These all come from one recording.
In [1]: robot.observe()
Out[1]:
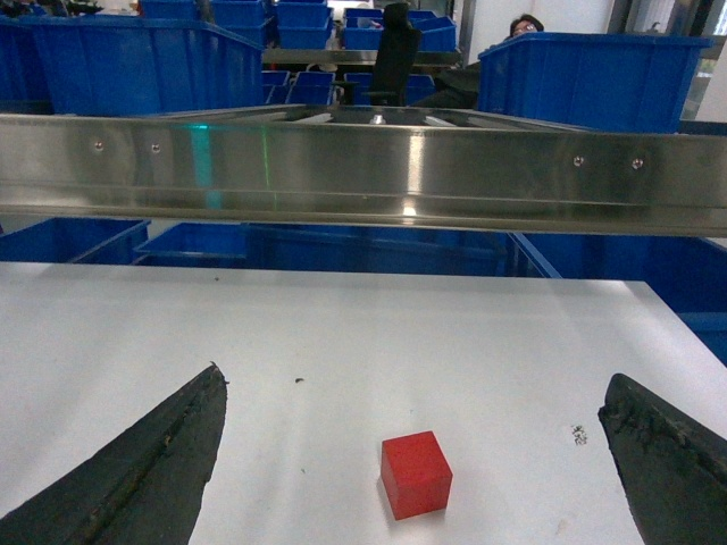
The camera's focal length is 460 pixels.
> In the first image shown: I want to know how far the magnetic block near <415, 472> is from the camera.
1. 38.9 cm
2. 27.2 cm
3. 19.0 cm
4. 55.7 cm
2
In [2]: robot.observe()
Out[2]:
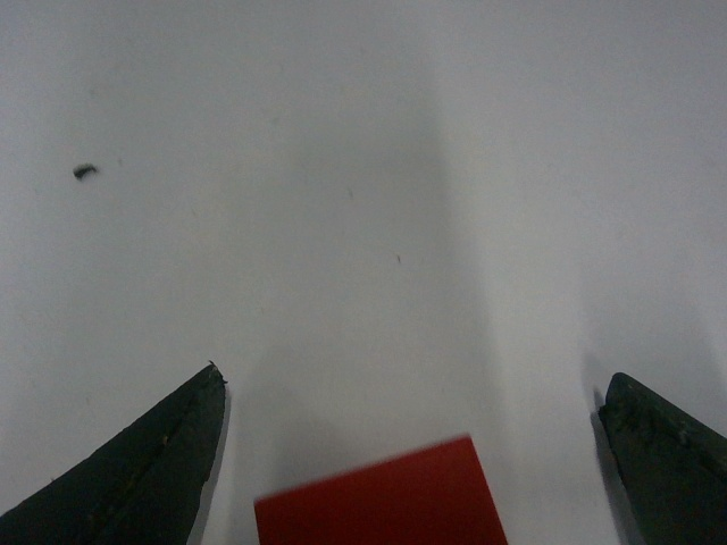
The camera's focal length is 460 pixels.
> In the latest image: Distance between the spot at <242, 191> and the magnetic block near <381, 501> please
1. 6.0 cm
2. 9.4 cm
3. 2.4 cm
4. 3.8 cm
2
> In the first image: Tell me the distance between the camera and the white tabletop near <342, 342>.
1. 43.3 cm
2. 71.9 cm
1
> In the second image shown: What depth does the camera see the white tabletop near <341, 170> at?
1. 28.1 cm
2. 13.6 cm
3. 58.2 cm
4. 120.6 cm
2
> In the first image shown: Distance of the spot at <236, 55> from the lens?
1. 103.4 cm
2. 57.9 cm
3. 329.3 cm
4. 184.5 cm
1
